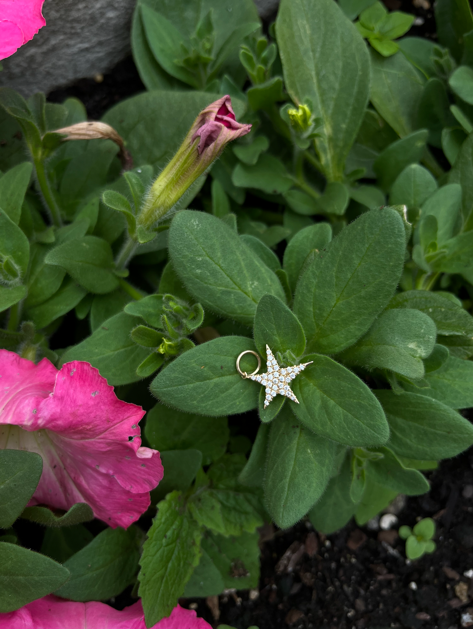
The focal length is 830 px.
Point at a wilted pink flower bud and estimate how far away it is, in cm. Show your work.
Location: (192, 159)
Endpoints: (136, 233), (231, 100)
Apparent size = √((231 − 136)² + (233 − 100)²) = 163 px
True size ≈ 4.5 cm
Distance from the camera = focal length × true size ÷ apparent size = 830 × 4.5 ÷ 163 = 22.9 cm
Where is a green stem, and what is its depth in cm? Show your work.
Location: (47, 191)
Endpoints: (32, 151), (59, 226)
Apparent size = √((59 − 32)² + (226 − 151)²) = 80 px
True size ≈ 2.6 cm
Distance from the camera = focal length × true size ÷ apparent size = 830 × 2.6 ÷ 80 = 27.0 cm
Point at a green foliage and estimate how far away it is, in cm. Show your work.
Location: (419, 538)
Endpoints: (409, 558), (429, 518)
Apparent size = √((429 − 409)² + (558 − 518)²) = 45 px
True size ≈ 1.6 cm
Distance from the camera = focal length × true size ÷ apparent size = 830 × 1.6 ÷ 45 = 29.5 cm
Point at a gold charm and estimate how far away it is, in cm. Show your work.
Location: (273, 376)
Endpoints: (236, 359), (298, 400)
Apparent size = √((298 − 236)² + (400 − 359)²) = 74 px
True size ≈ 2.0 cm
Distance from the camera = focal length × true size ÷ apparent size = 830 × 2.0 ÷ 74 = 22.4 cm
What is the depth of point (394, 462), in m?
0.248
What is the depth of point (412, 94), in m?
0.307
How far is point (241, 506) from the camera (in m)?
0.259
